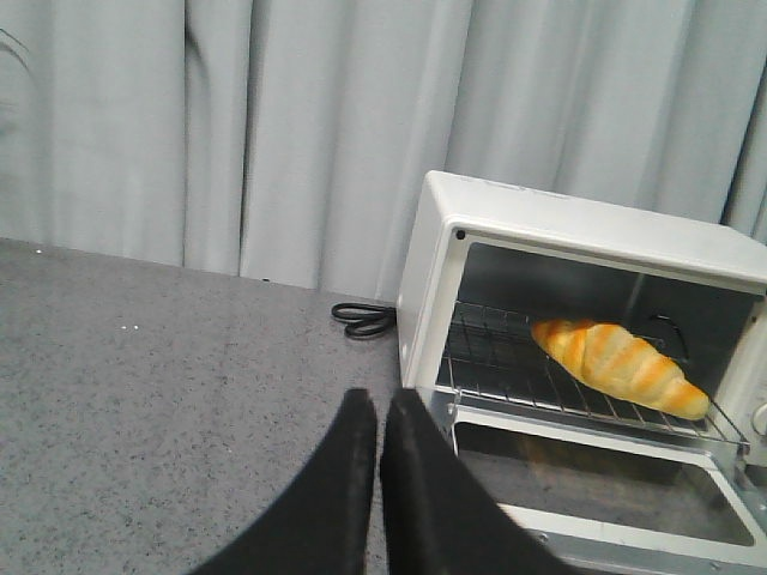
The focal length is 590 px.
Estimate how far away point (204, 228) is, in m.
0.764
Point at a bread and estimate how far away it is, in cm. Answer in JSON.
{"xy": [611, 359], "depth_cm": 49.3}
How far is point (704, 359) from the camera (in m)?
0.578
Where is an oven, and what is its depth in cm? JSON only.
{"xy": [629, 488], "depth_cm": 51.6}
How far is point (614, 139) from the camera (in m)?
0.742
